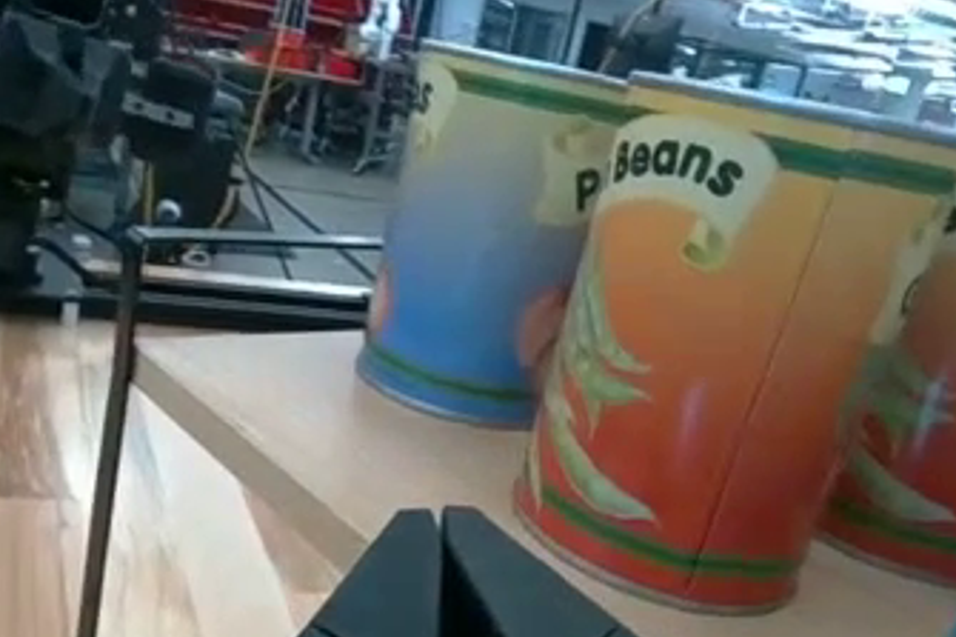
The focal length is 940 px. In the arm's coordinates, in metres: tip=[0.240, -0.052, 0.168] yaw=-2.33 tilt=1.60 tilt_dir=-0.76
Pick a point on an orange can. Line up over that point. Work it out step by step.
Orange can: pixel (766, 227)
Spot straight below the gripper: below the picture
Error right in the picture ≈ 0.056 m
Error up in the picture ≈ 0.064 m
Picture right, in the arm's axes = (cos(yaw), sin(yaw)) = (cos(-2.33), sin(-2.33)) = (-0.688, -0.725)
Picture up, in the arm's axes = (-sin(yaw), cos(yaw)) = (0.725, -0.688)
Move = error right × picture right + error up × picture up = 0.056 × (-0.688, -0.725) + 0.064 × (0.725, -0.688) = (0.008, -0.085) m
Target = tip + move = (0.240, -0.052) + (0.008, -0.085) = (0.248, -0.137) m
Distance to move = √(0.008² + (-0.085)²) = 0.085 m
Lined up before moving (within 0.02 m)? 0.085 ≥ 0.02, so no
